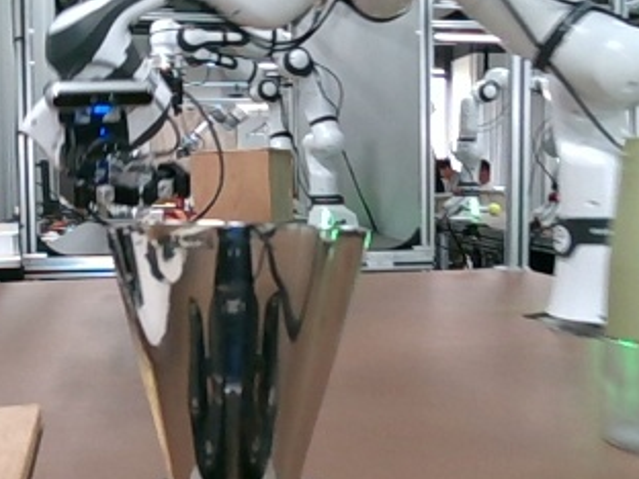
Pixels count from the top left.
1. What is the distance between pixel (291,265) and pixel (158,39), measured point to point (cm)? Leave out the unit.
90.1
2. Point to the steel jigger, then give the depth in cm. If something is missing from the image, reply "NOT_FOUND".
(234,342), 11.0 cm
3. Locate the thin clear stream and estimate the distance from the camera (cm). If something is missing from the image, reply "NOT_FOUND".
NOT_FOUND
